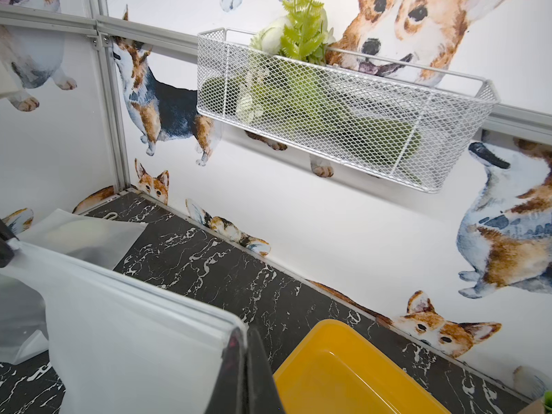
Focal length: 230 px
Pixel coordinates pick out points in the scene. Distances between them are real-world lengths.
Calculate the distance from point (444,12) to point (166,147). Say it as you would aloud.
sixty-one centimetres
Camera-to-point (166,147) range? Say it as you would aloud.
sixty-two centimetres
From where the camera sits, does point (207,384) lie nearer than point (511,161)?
yep
